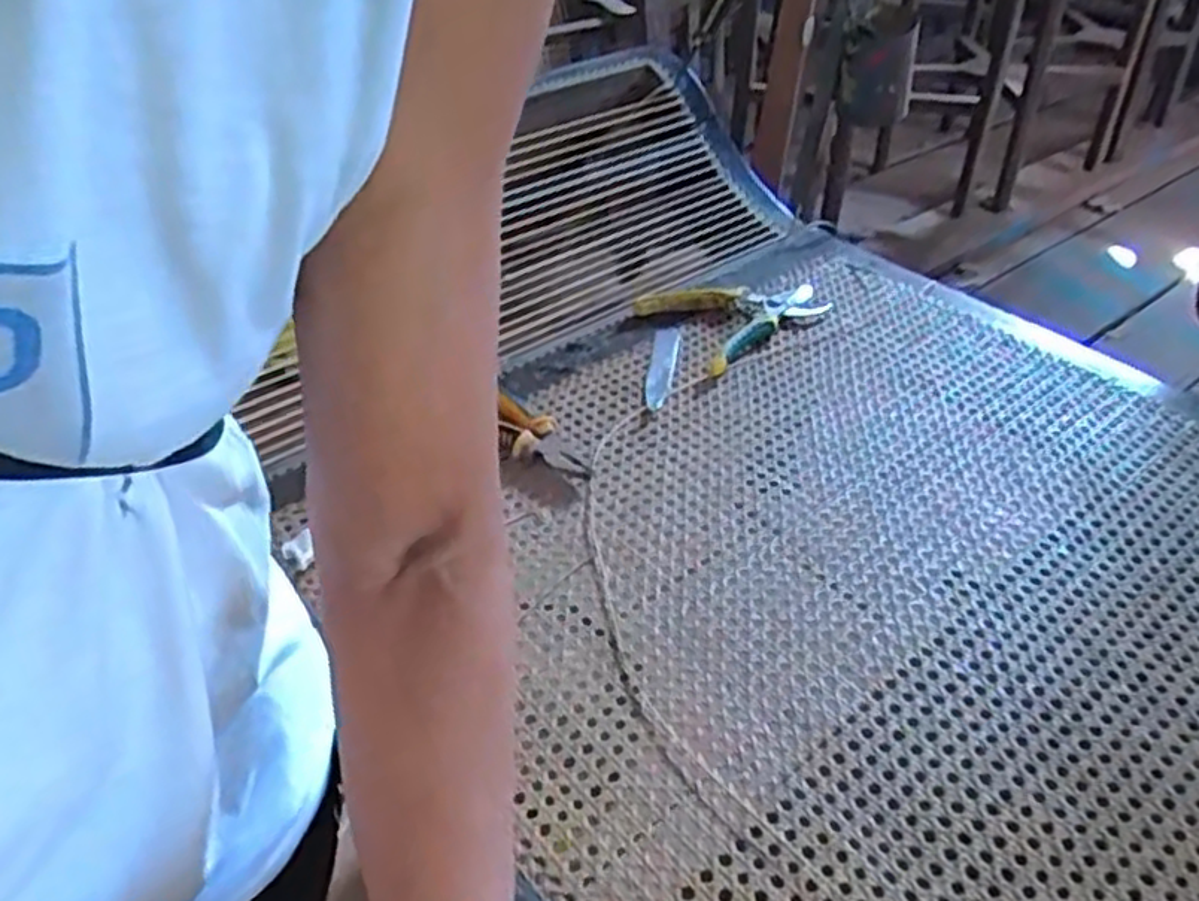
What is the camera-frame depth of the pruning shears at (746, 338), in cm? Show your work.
Opposite edges: (632, 314), (832, 307)
Real span parallel to the image plane: about 20.3 cm
Span in pixels = sqrt((832 - 632)^2 + (314 - 307)^2) = 200 px
Focal length: about 900 px
Depth = focal length * real span / span in pixels = 900 * 20.3 / 200 = 91.3 cm
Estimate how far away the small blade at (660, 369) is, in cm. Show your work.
Opposite edges: (671, 327), (651, 412)
Real span parallel to the image plane: about 8.2 cm
Span in pixels = sqrt((671 - 651)^2 + (412 - 327)^2) = 87 px
Depth = focal length * real span / span in pixels = 900 * 8.2 / 87 = 84.8 cm
